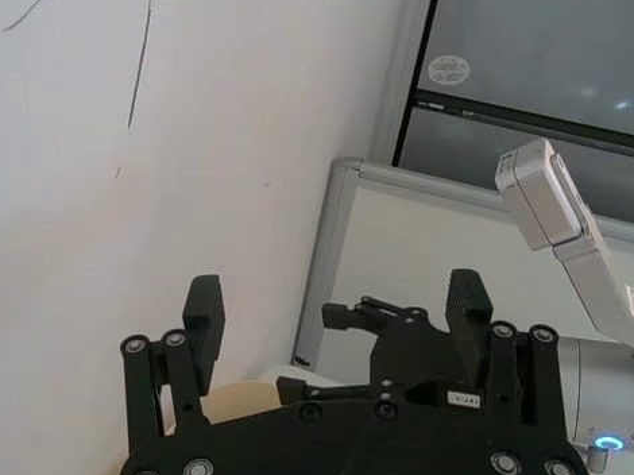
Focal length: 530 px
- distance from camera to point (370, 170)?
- 64.7cm from the camera.
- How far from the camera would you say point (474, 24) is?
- 84.3cm from the camera.
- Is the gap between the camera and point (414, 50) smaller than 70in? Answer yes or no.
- Yes
